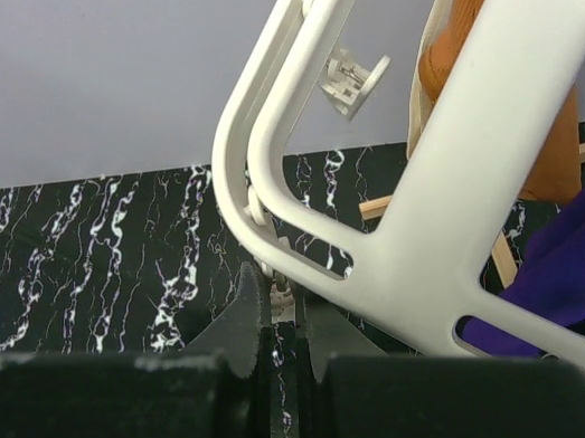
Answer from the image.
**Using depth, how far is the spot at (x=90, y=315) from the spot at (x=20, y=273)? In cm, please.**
17.8

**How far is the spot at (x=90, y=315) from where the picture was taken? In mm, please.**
632

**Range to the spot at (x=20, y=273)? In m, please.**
0.710

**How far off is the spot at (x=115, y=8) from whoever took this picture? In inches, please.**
16.5

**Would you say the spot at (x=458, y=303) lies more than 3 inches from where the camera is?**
Yes

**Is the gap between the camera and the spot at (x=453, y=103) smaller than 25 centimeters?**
Yes

